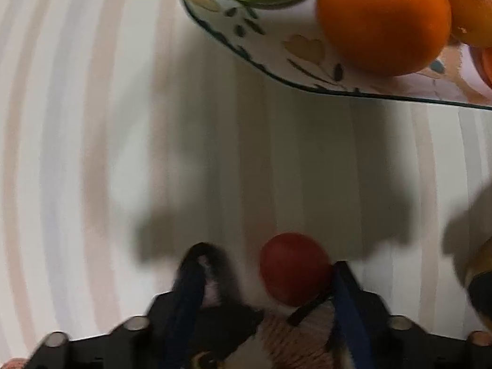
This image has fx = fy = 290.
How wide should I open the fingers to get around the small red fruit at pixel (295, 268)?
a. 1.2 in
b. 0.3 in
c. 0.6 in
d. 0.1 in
a.
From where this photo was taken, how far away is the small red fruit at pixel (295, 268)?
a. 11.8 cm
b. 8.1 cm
a.
